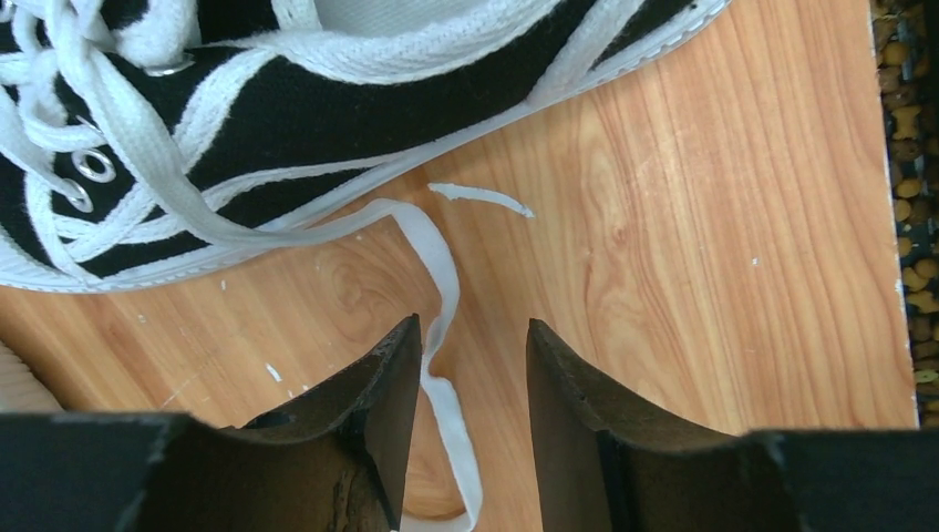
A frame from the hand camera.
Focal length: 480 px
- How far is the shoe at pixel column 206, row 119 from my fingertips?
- 93 mm
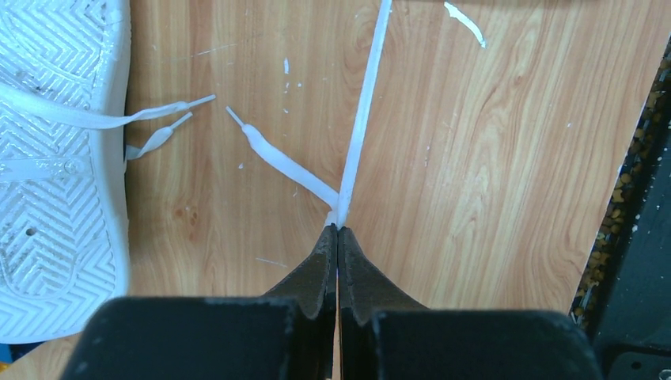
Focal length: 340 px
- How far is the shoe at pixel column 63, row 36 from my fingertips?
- 165 mm
